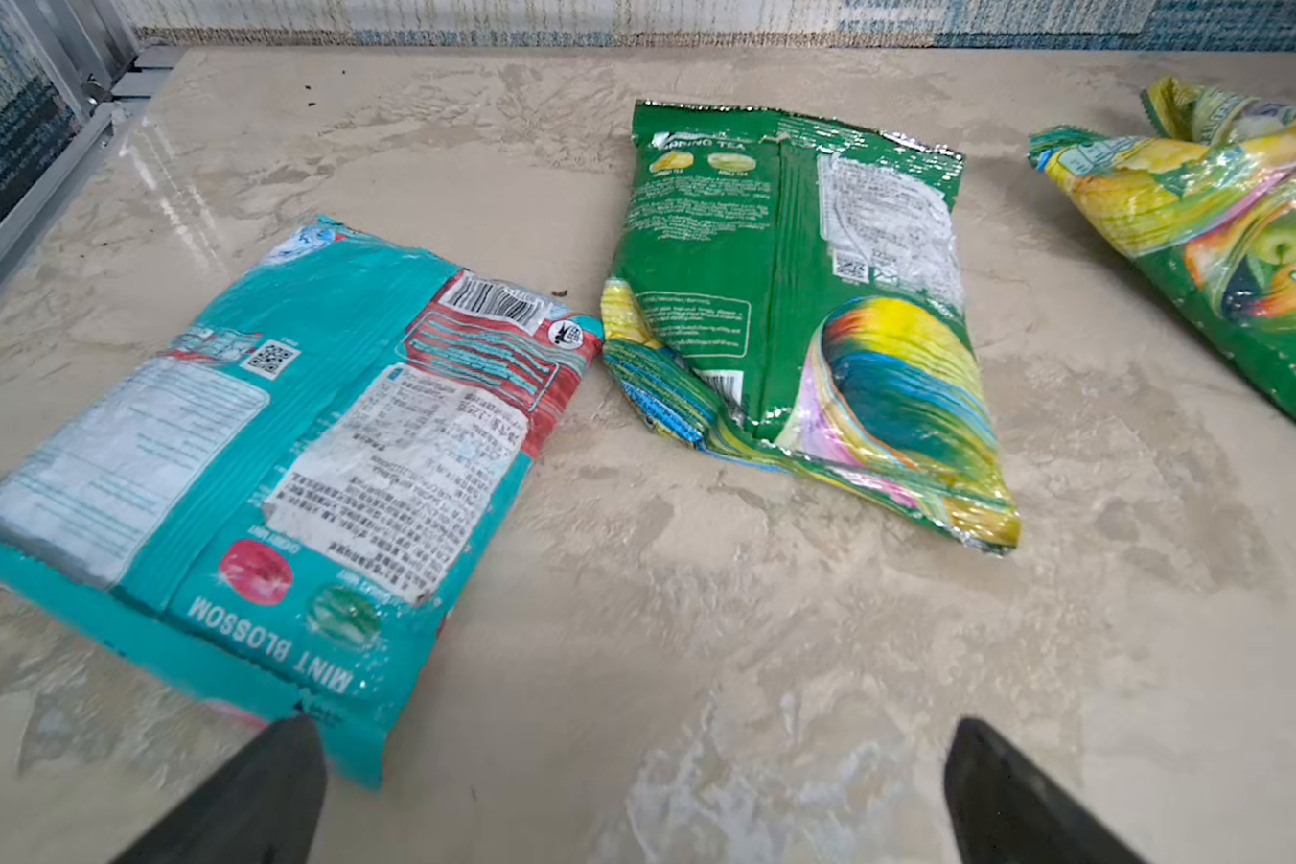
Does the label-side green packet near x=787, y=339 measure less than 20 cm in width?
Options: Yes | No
Yes

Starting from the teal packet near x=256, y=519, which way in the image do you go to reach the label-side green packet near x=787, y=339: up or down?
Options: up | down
up

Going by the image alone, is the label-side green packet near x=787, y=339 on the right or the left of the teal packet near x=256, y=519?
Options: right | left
right

